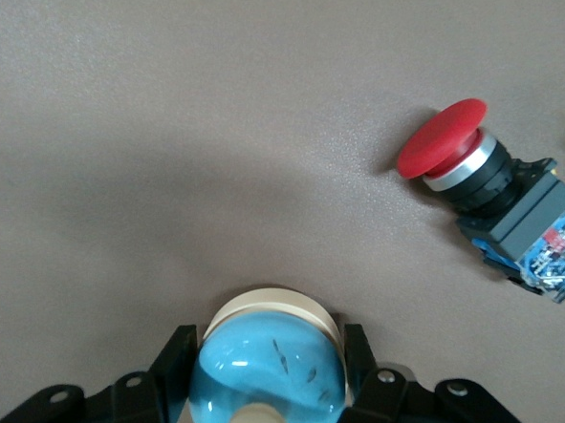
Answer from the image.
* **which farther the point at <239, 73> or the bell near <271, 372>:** The point at <239, 73>.
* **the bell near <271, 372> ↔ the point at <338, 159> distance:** 86mm.
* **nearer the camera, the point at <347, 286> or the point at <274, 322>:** The point at <274, 322>.
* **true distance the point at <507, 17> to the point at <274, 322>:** 156mm.
